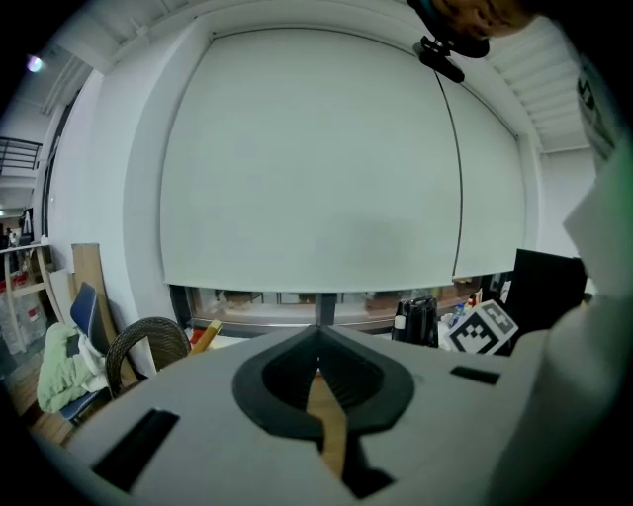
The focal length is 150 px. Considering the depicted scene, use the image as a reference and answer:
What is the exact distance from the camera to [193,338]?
671 millimetres

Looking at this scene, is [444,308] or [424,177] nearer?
[424,177]

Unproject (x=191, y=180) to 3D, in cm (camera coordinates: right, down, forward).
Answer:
(-58.8, -34.3, 54.4)

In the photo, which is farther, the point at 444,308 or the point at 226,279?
the point at 444,308

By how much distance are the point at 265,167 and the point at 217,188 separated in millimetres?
238

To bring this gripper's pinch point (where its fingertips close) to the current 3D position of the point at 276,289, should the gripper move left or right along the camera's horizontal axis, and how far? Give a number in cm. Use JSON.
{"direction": "left", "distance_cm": 19.0}

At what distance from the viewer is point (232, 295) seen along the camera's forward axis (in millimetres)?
1215

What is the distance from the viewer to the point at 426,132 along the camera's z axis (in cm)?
61.5

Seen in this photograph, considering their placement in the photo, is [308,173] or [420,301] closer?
[308,173]

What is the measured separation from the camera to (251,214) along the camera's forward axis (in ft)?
1.984

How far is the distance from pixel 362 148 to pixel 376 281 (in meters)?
0.650

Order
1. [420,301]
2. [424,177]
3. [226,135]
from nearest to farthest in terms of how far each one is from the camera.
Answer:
[226,135]
[424,177]
[420,301]

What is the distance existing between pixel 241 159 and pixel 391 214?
2.420 feet

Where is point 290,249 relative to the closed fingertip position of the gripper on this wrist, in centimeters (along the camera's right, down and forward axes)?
(-12.0, -6.8, 53.6)

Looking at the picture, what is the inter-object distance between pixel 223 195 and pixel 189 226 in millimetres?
229

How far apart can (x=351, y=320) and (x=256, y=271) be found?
0.731 meters

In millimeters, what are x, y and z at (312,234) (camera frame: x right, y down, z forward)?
(-17, -79, 645)

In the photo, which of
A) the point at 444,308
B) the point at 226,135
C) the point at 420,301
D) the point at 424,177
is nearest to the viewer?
the point at 226,135

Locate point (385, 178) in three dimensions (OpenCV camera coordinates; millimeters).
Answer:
(332, -358, 637)

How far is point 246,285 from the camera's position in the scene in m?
0.650

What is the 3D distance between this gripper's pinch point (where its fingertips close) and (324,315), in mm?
716

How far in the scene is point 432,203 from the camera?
2.247ft

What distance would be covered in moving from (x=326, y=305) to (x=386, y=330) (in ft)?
1.666

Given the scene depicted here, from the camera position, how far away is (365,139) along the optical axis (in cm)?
59.7

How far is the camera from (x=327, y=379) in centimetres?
9.4

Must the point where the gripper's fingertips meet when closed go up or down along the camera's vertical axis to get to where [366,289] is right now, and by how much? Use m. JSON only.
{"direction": "down", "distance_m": 0.129}

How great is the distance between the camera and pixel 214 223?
592 millimetres
